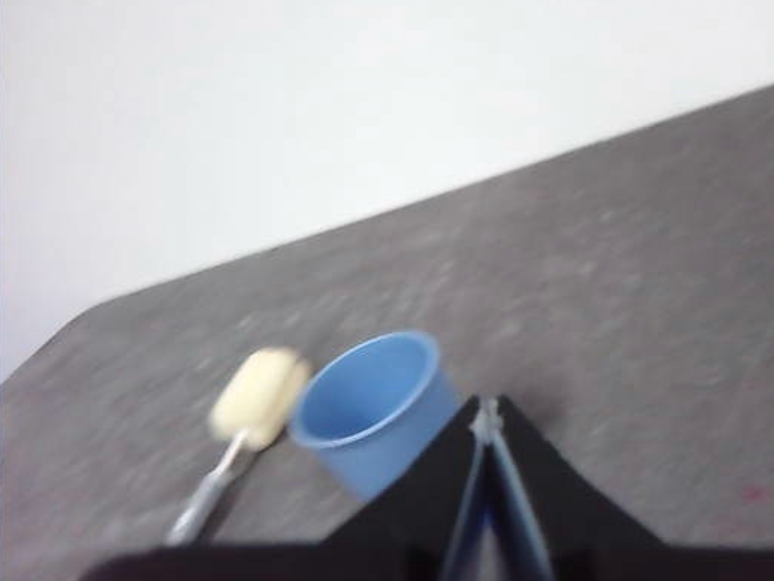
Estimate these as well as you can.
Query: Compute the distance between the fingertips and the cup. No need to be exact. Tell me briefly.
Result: That's about 256 mm.
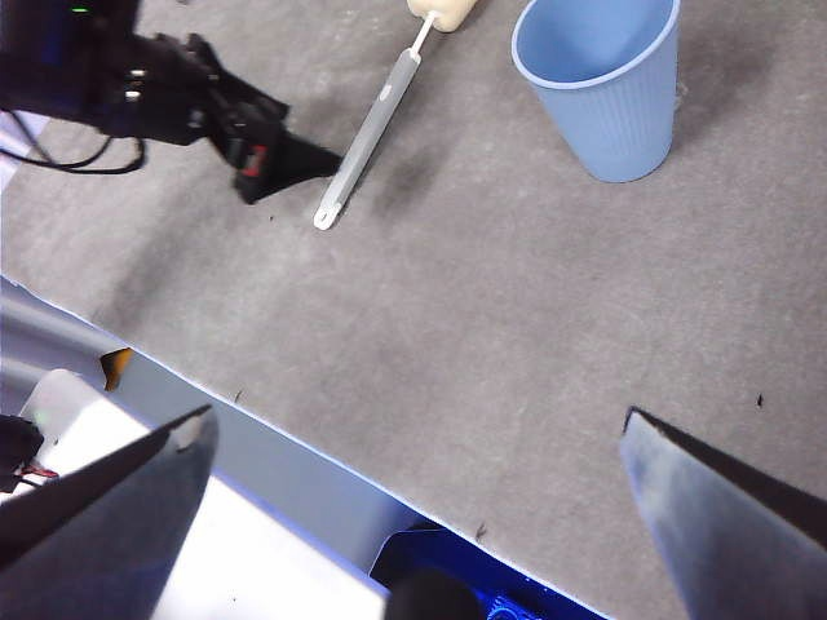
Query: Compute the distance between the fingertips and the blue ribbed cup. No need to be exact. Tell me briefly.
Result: That's about 281 mm.
